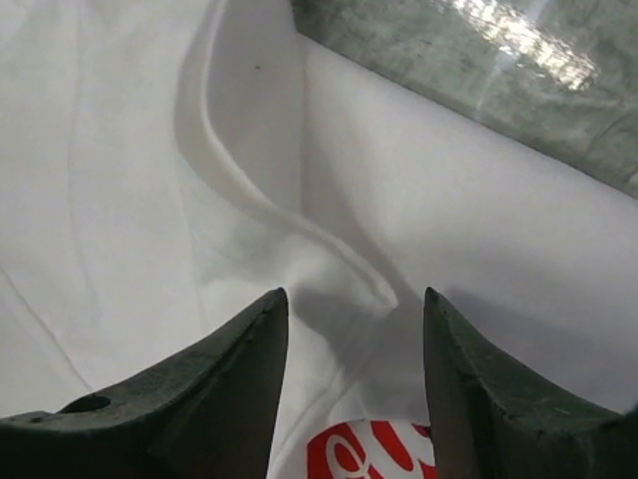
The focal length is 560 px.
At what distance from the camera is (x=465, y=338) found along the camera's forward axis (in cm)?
10.5

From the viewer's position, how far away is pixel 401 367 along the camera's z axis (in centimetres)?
16.1

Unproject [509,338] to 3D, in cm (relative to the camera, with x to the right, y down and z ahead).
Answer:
(5.0, 2.6, 14.3)

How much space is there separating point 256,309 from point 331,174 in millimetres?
47

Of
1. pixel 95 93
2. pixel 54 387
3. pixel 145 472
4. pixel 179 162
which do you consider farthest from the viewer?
pixel 54 387

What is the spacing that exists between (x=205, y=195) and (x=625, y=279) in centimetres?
10.7

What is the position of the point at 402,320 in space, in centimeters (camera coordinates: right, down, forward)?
(2.4, 2.3, 15.7)

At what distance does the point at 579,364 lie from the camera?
136 mm

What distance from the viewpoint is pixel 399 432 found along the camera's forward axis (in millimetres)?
169

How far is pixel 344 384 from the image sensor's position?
0.529ft

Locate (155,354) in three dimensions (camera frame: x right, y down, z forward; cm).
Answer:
(-5.9, 4.2, 21.1)

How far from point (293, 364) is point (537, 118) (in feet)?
0.31

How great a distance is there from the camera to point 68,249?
0.732 feet

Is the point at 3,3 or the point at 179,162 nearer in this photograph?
the point at 179,162

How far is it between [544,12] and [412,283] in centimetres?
7.6

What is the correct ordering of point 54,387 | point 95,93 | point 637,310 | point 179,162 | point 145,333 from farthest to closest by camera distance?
point 54,387, point 145,333, point 95,93, point 179,162, point 637,310

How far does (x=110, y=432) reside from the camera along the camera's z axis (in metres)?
0.06

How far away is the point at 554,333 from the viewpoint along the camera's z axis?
0.448 ft

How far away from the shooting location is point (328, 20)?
0.16 metres

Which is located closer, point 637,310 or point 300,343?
point 637,310

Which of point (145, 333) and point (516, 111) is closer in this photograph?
point (516, 111)

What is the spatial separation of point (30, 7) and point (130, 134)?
0.189ft

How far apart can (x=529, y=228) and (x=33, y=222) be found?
0.19 meters
